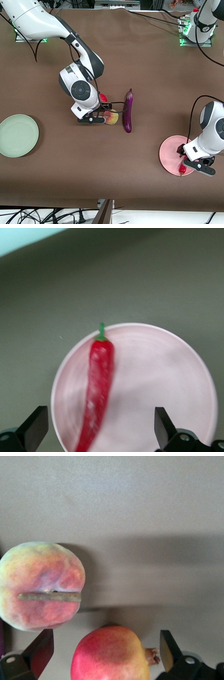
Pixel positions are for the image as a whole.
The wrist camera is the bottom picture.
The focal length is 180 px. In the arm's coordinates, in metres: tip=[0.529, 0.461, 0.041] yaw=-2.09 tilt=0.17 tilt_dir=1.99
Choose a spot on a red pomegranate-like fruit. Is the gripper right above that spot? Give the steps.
Red pomegranate-like fruit: at (110, 657)
Spot straight below the gripper: (108, 634)
Offset right in the image: about 0.004 m
Offset up in the image: about -0.008 m
Image right, in the arm's axes = (cos(yaw), sin(yaw)) = (cos(-2.09), sin(-2.09)) = (-0.496, -0.868)
Image up, in the arm's axes = (-sin(yaw), cos(yaw)) = (0.868, -0.496)
Move = offset right * image right + offset up * image up = 0.004 * (-0.496, -0.868) + (-0.008) * (0.868, -0.496) = (-0.009, 0.000) m
Target = tip + move = (0.529, 0.461) + (-0.009, 0.000) = (0.520, 0.461) m
Distance to move = sqrt((-0.009)^2 + 0.000^2) = 0.009 m
Lined up (within 0.02 m)? 0.009 < 0.02, so yes
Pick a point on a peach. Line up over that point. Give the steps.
Peach: at (39, 586)
Spot straight below the gripper: (108, 634)
Offset right in the image: about -0.049 m
Offset up in the image: about 0.051 m
Image right, in the arm's axes = (cos(yaw), sin(yaw)) = (cos(-2.09), sin(-2.09)) = (-0.496, -0.868)
Image up, in the arm's axes = (-sin(yaw), cos(yaw)) = (0.868, -0.496)
Move = offset right * image right + offset up * image up = -0.049 * (-0.496, -0.868) + 0.051 * (0.868, -0.496) = (0.069, 0.017) m
Target = tip + move = (0.529, 0.461) + (0.069, 0.017) = (0.598, 0.478) m
Distance to move = sqrt(0.069^2 + 0.017^2) = 0.071 m
Lined up already (within 0.02 m)? 0.071 >= 0.02, so no
